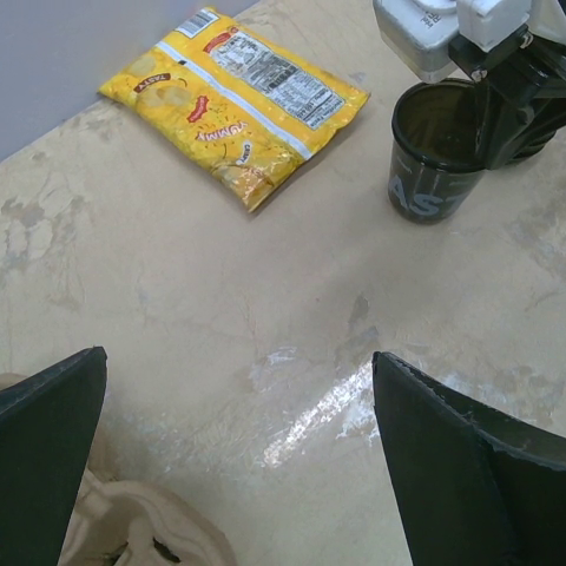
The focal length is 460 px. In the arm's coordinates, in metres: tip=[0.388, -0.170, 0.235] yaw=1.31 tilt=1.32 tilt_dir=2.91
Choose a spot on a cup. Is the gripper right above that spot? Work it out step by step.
Cup: at (436, 170)
Where the gripper would land: (278, 455)
Gap right in the image: about 0.124 m
Gap up in the image: about 0.181 m
Image right, in the arm's axes = (cos(yaw), sin(yaw)) = (cos(1.31), sin(1.31)) = (0.258, 0.966)
Image up, in the arm's axes = (-sin(yaw), cos(yaw)) = (-0.966, 0.258)
Move = gap right * image right + gap up * image up = 0.124 * (0.258, 0.966) + 0.181 * (-0.966, 0.258) = (-0.143, 0.166) m
Target = tip + move = (0.388, -0.170) + (-0.143, 0.166) = (0.245, -0.004) m
Distance to move = sqrt((-0.143)^2 + 0.166^2) = 0.219 m
Lined up (within 0.02 m)? 0.219 >= 0.02, so no
